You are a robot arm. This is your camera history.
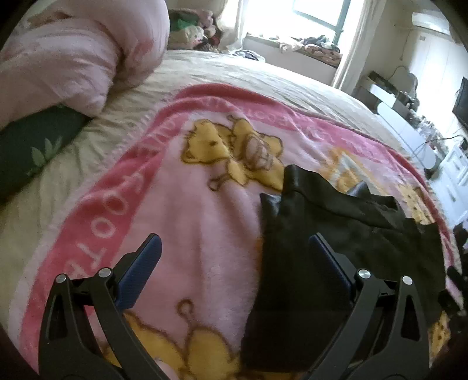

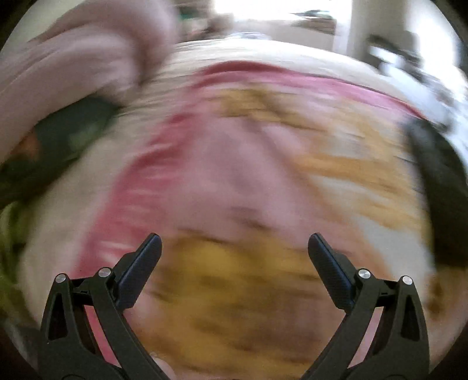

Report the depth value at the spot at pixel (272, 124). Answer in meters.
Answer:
0.300
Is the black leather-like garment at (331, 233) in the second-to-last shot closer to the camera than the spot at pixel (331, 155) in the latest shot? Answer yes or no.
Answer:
Yes.
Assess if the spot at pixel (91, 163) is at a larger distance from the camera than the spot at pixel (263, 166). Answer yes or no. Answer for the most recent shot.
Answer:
Yes.
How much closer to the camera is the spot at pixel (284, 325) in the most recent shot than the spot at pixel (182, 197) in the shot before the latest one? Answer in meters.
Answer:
0.115
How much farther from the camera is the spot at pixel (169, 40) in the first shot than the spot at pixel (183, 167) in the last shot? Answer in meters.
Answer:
0.925
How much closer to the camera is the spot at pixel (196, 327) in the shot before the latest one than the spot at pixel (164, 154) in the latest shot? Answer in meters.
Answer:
0.134
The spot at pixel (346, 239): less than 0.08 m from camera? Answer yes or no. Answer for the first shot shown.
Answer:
No.
